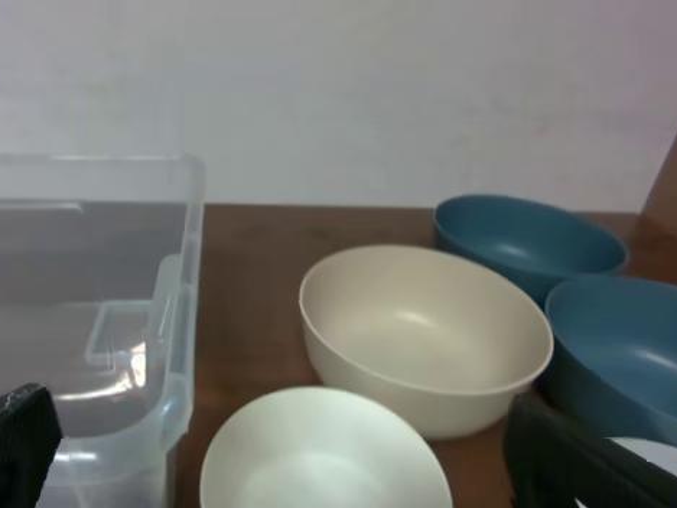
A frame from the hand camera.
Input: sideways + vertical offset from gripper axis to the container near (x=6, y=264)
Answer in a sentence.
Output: It's 8.6 in to the left and 3.6 in down in the gripper's frame.
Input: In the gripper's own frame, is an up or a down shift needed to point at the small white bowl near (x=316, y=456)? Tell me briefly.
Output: It's down.
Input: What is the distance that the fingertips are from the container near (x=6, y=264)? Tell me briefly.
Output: Estimated at 14.1 in.
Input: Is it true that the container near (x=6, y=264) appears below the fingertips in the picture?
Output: No.
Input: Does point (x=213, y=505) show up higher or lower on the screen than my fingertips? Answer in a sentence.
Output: Point (x=213, y=505) is lower in the photo.
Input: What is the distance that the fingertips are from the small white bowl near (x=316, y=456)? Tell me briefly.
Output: Estimated at 7.8 in.
